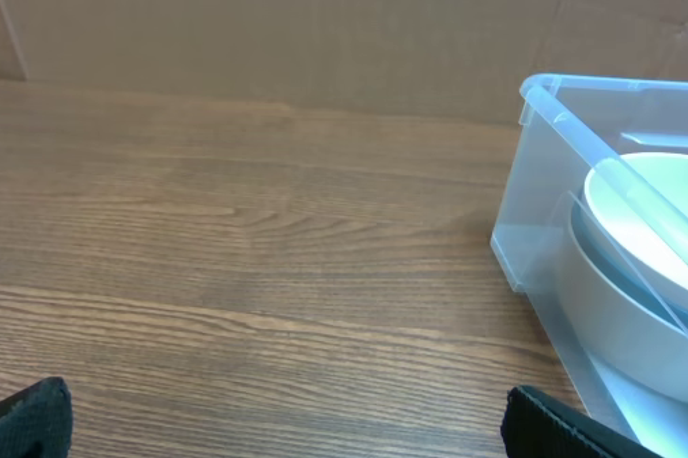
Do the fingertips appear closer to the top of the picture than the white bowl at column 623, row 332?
No.

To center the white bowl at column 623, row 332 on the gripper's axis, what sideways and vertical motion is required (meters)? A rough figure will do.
Move 0.19 meters to the right and 0.08 meters down.

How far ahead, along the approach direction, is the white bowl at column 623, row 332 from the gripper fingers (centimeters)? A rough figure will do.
Approx. 13 centimeters.

